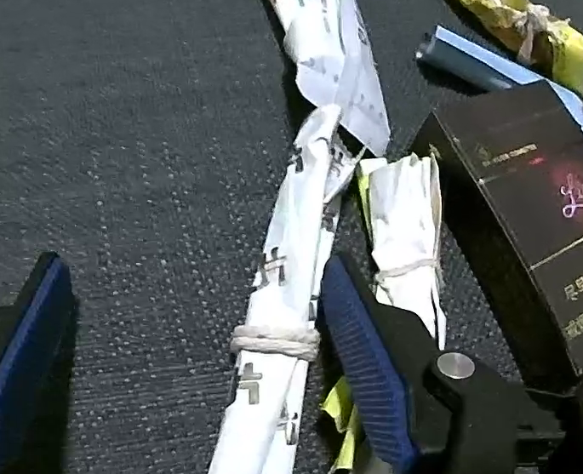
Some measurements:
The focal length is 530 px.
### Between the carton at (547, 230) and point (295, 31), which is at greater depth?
Point (295, 31).

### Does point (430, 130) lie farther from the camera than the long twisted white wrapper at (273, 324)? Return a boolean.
True

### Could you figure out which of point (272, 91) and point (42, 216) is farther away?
Point (272, 91).

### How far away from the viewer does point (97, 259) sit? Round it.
0.13 m.

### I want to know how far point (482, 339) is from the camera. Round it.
0.14 m.

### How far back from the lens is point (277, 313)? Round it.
0.12 m.

